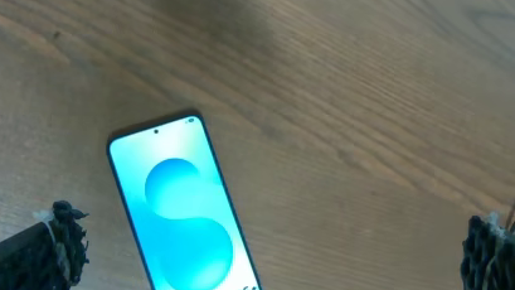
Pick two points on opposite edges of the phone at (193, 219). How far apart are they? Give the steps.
True size ≈ 7.3 cm
Edges: (136, 239), (232, 207)
Size in the image = sqrt((232 - 136)^2 + (239 - 207)^2) = 101 px
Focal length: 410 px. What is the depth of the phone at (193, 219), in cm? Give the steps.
Depth = focal length * true size / size in the image = 410 * 7.3 / 101 = 29.6 cm
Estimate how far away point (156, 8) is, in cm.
33.9
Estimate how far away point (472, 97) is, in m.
0.49
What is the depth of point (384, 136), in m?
0.41
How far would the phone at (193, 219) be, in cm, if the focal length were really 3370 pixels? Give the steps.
Depth = focal length * true size / size in the image = 3370 * 7.3 / 101 = 243.6 cm
